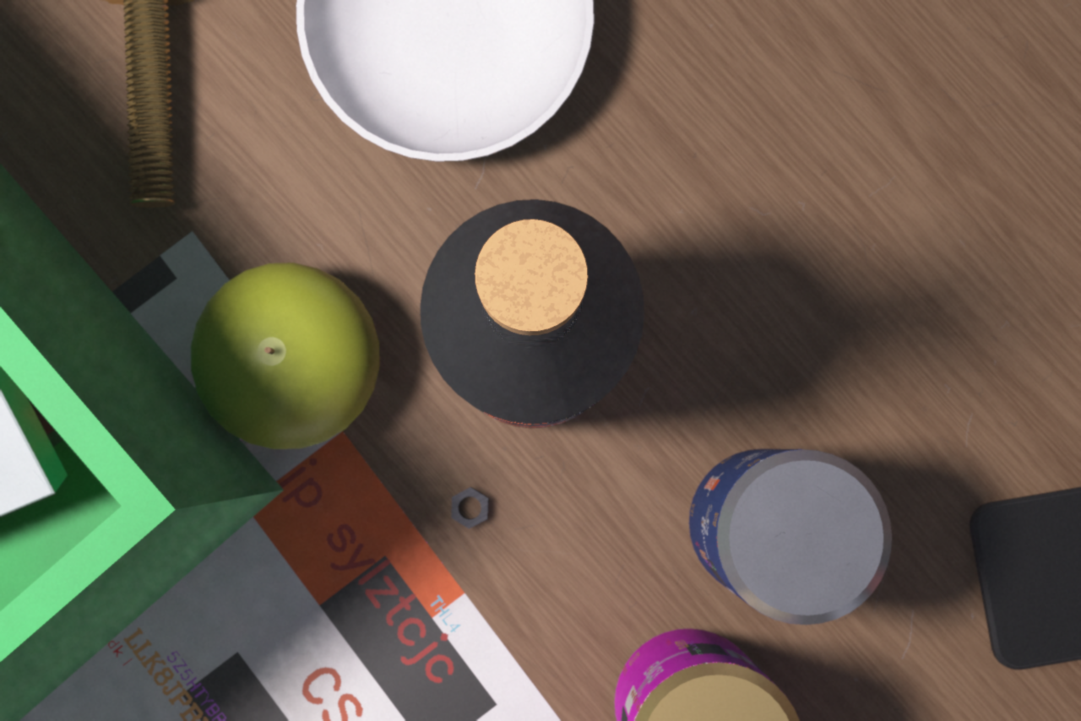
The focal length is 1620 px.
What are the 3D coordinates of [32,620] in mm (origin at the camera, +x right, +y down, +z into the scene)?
(-159, 82, 509)

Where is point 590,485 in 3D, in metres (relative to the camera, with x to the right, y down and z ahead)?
(0.023, 0.057, 0.731)

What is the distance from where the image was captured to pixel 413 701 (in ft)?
2.381

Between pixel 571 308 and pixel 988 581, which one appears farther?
pixel 988 581

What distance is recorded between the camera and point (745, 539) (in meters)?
0.609

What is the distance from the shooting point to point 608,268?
52.5 centimetres

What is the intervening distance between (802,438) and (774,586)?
0.452 ft

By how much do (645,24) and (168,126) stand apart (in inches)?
8.64

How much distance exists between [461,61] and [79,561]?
1.054 ft

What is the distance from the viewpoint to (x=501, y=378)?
52.0cm

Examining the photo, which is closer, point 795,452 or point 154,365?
point 795,452

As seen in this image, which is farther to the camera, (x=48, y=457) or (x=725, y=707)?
(x=48, y=457)

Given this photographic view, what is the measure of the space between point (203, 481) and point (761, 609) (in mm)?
212

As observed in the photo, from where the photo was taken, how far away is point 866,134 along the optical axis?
0.740 meters

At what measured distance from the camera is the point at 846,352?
73.5 centimetres

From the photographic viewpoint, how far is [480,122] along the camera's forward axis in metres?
0.729

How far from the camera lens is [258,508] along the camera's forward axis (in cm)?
71.5
